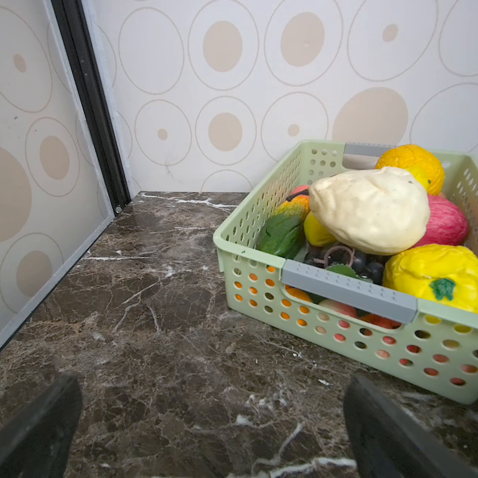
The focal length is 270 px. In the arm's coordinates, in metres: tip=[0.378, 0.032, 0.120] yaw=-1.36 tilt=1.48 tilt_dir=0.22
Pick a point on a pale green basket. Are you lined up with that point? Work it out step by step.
Pale green basket: pixel (245, 232)
Going straight down, the gripper lands: below the picture
Gap right in the picture ≈ 0.035 m
Gap up in the picture ≈ 0.188 m
Picture right, in the arm's axes = (cos(yaw), sin(yaw)) = (cos(-1.36), sin(-1.36)) = (0.209, -0.978)
Picture up, in the arm's axes = (-sin(yaw), cos(yaw)) = (0.978, 0.209)
Move = gap right × picture right + gap up × picture up = 0.035 × (0.209, -0.978) + 0.188 × (0.978, 0.209) = (0.191, 0.005) m
Target = tip + move = (0.378, 0.032) + (0.191, 0.005) = (0.569, 0.037) m
Distance to move = √(0.191² + 0.005²) = 0.191 m
Lined up (within 0.02 m)? 0.191 ≥ 0.02, so no
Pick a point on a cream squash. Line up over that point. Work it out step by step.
Cream squash: pixel (371, 212)
Going straight down, the gripper lands: below the picture
Gap right in the picture ≈ 0.119 m
Gap up in the picture ≈ 0.123 m
Picture right, in the arm's axes = (cos(yaw), sin(yaw)) = (cos(-1.36), sin(-1.36)) = (0.209, -0.978)
Picture up, in the arm's axes = (-sin(yaw), cos(yaw)) = (0.978, 0.209)
Move = gap right × picture right + gap up × picture up = 0.119 × (0.209, -0.978) + 0.123 × (0.978, 0.209) = (0.145, -0.091) m
Target = tip + move = (0.378, 0.032) + (0.145, -0.091) = (0.523, -0.059) m
Distance to move = √(0.145² + (-0.091)²) = 0.171 m
Lined up before the move (within 0.02 m)? 0.171 ≥ 0.02, so no
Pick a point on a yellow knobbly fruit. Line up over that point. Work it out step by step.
Yellow knobbly fruit: pixel (441, 277)
Going straight down, the gripper lands: below the picture
Gap right in the picture ≈ 0.154 m
Gap up in the picture ≈ 0.086 m
Picture right, in the arm's axes = (cos(yaw), sin(yaw)) = (cos(-1.36), sin(-1.36)) = (0.209, -0.978)
Picture up, in the arm's axes = (-sin(yaw), cos(yaw)) = (0.978, 0.209)
Move = gap right × picture right + gap up × picture up = 0.154 × (0.209, -0.978) + 0.086 × (0.978, 0.209) = (0.116, -0.133) m
Target = tip + move = (0.378, 0.032) + (0.116, -0.133) = (0.494, -0.101) m
Distance to move = √(0.116² + (-0.133)²) = 0.176 m
Lined up before the move (within 0.02 m)? 0.176 ≥ 0.02, so no
